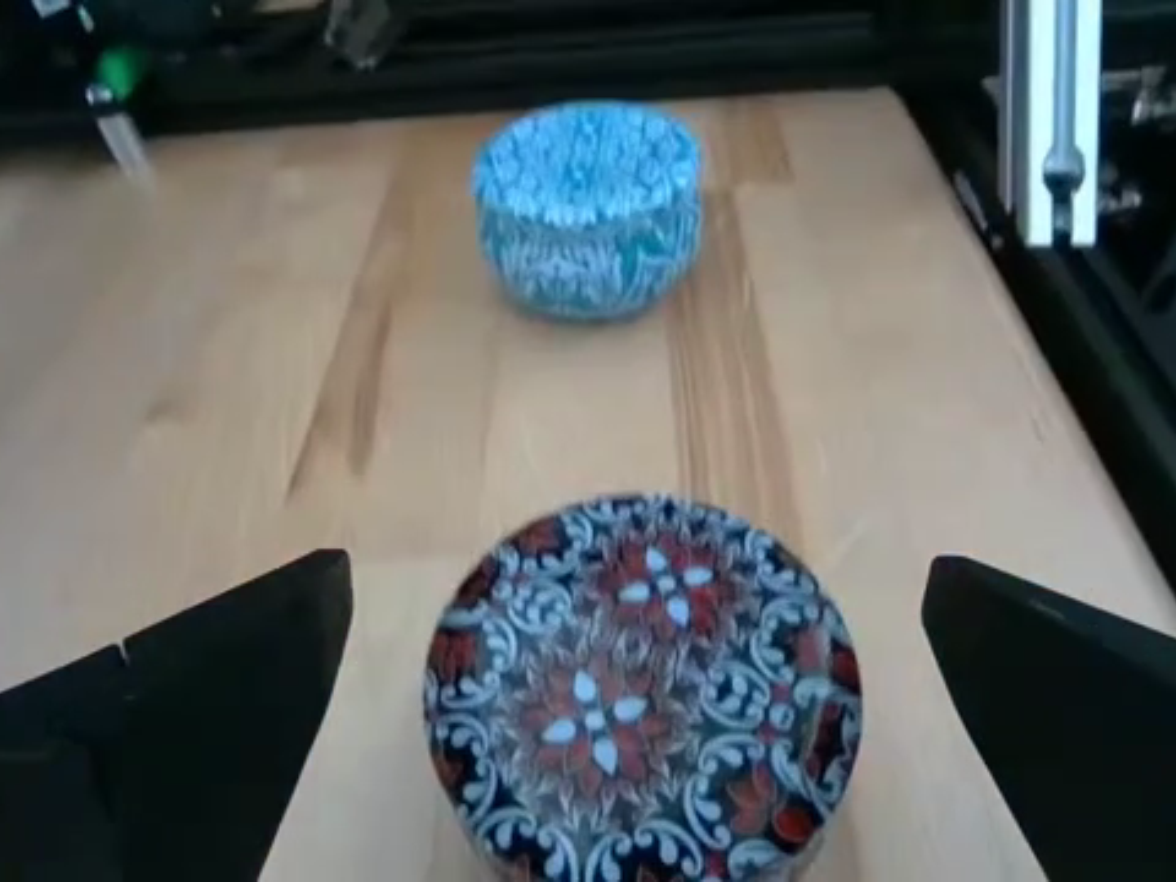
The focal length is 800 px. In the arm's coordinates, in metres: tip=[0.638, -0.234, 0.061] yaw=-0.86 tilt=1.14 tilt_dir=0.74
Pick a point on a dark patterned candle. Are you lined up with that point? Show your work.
Dark patterned candle: pixel (643, 679)
Where the gripper would land, going straight down: (633, 612)
Gap right in the picture ≈ 0.001 m
Gap up in the picture ≈ -0.010 m
Picture right, in the arm's axes = (cos(yaw), sin(yaw)) = (cos(-0.86), sin(-0.86)) = (0.652, -0.758)
Picture up, in the arm's axes = (-sin(yaw), cos(yaw)) = (0.758, 0.652)
Move = gap right × picture right + gap up × picture up = 0.001 × (0.652, -0.758) + (-0.010) × (0.758, 0.652) = (-0.007, -0.007) m
Goal = tip + move = (0.638, -0.234) + (-0.007, -0.007) = (0.631, -0.241) m
Distance to move = √((-0.007)² + (-0.007)²) = 0.010 m
Lined up (within 0.02 m)? 0.010 < 0.02, so yes
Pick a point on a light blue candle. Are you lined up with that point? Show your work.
Light blue candle: pixel (591, 207)
Where the gripper would land, going straight down: (633, 612)
Gap right in the picture ≈ -0.003 m
Gap up in the picture ≈ 0.120 m
Picture right, in the arm's axes = (cos(yaw), sin(yaw)) = (cos(-0.86), sin(-0.86)) = (0.652, -0.758)
Picture up, in the arm's axes = (-sin(yaw), cos(yaw)) = (0.758, 0.652)
Move = gap right × picture right + gap up × picture up = -0.003 × (0.652, -0.758) + 0.120 × (0.758, 0.652) = (0.089, 0.081) m
Goal = tip + move = (0.638, -0.234) + (0.089, 0.081) = (0.727, -0.153) m
Distance to move = √(0.089² + 0.081²) = 0.120 m
Lined up (within 0.02 m)? 0.120 ≥ 0.02, so no
